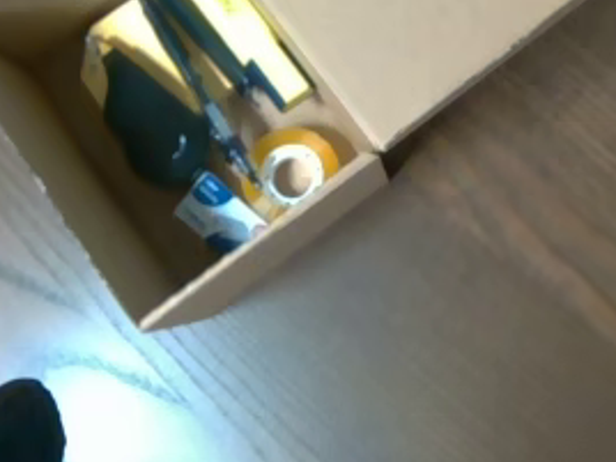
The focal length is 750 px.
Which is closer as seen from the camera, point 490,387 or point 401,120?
point 401,120

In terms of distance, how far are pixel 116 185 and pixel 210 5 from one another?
11.8 cm

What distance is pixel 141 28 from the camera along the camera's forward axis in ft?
1.458

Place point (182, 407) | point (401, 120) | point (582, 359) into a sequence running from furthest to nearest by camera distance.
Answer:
point (182, 407) → point (582, 359) → point (401, 120)

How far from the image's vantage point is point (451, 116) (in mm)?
432

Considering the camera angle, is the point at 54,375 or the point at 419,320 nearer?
the point at 419,320

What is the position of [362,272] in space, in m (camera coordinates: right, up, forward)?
(0.032, -0.023, 0.435)

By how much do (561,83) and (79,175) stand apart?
27.8cm

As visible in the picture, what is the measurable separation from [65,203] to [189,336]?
0.120m

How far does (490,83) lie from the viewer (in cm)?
42.9

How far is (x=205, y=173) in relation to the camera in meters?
0.425

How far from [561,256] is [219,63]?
0.226 metres

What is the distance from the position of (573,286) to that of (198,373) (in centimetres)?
22.0

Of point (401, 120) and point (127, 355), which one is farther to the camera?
point (127, 355)

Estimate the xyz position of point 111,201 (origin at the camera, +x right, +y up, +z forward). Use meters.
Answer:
(-0.110, 0.018, 0.443)

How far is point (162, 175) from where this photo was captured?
428 millimetres

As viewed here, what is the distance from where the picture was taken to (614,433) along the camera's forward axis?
1.335 ft

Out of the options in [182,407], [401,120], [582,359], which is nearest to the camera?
[401,120]

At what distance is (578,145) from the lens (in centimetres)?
41.9

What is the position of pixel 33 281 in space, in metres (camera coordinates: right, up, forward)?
(-0.159, -0.028, 0.465)

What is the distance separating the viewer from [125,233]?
420mm

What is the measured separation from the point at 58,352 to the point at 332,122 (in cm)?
20.7

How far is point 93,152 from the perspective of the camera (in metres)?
0.457
